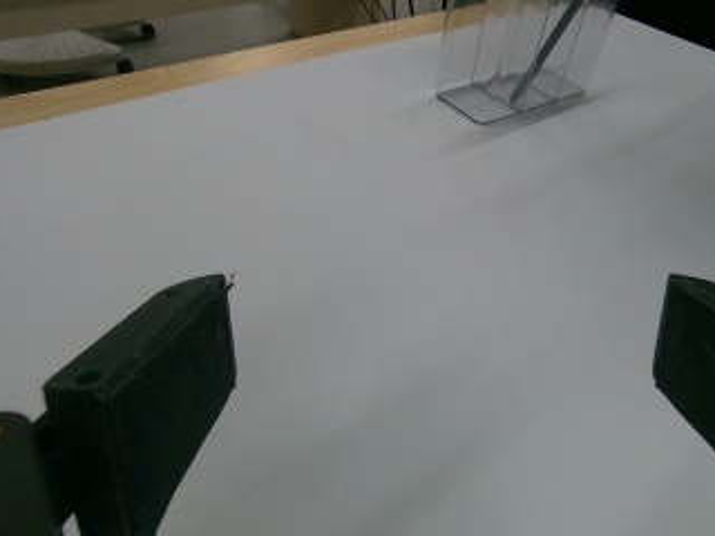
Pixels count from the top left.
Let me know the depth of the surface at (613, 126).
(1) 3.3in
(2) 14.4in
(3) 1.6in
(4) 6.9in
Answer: (2) 14.4in
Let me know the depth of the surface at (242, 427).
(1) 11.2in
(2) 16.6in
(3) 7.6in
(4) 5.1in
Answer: (3) 7.6in
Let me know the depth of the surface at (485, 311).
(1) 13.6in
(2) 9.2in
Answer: (2) 9.2in
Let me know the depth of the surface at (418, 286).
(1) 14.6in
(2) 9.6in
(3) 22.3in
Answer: (2) 9.6in
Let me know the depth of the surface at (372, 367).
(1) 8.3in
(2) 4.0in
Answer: (1) 8.3in
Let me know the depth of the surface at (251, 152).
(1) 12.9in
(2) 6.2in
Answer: (1) 12.9in
